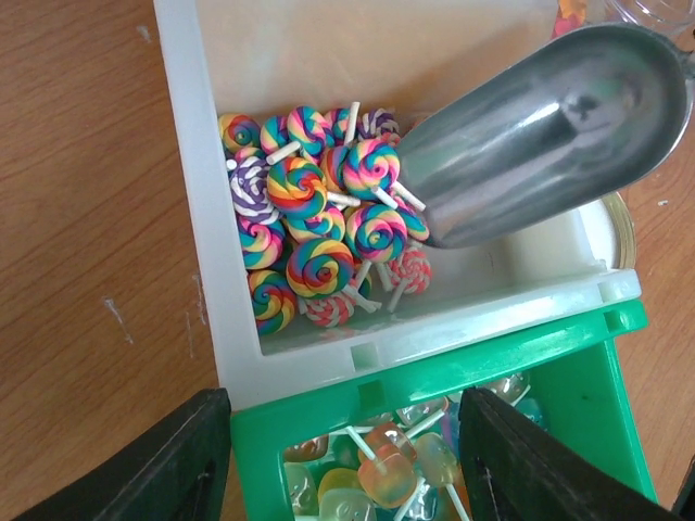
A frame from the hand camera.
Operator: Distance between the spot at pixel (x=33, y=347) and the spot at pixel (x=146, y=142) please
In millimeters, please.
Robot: Somewhere around 88 mm.
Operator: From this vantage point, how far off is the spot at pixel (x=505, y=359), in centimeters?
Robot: Approximately 12.4 cm.
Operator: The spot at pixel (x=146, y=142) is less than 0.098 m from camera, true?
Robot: No
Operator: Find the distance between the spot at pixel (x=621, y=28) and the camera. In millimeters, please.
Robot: The camera is 136 mm from the spot at pixel (x=621, y=28).
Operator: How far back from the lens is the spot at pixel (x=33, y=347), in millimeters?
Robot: The camera is 149 mm from the spot at pixel (x=33, y=347).
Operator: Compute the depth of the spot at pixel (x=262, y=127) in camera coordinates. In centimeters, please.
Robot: About 17.2 cm from the camera.
